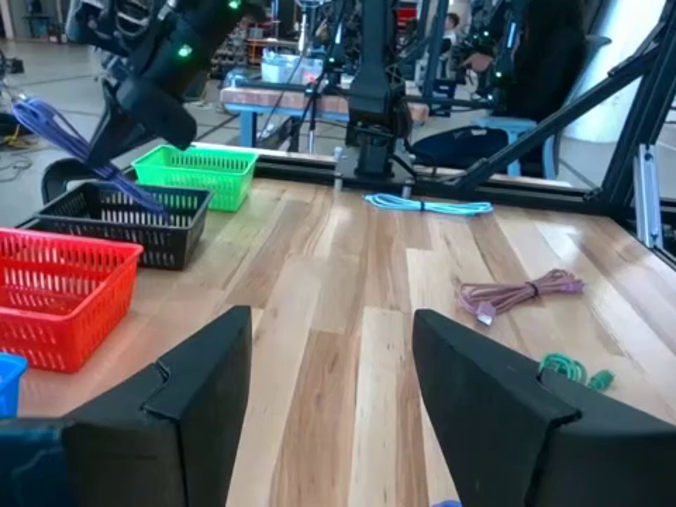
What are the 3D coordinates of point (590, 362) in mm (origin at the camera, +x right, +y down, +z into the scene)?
(206, 90, 391)

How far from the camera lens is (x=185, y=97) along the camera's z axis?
1.332 ft

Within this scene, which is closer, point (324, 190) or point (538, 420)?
point (538, 420)

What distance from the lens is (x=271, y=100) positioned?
1.771 meters

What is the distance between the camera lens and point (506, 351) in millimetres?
84

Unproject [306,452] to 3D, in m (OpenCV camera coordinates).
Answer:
(-0.020, 0.121, 0.274)

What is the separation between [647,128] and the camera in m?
0.680

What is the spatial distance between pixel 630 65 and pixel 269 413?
2.199 feet

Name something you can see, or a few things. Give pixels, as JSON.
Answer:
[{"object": "black basket", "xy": [124, 218]}]

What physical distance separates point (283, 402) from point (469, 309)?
0.699 feet

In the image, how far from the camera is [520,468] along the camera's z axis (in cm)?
6.8

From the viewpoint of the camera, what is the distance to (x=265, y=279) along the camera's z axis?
0.455m

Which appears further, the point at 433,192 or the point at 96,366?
the point at 433,192

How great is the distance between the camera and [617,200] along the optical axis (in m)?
0.725

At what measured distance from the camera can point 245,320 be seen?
96mm

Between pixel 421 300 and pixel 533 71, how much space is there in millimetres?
1698

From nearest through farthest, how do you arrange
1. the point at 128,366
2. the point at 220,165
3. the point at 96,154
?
the point at 128,366 → the point at 96,154 → the point at 220,165
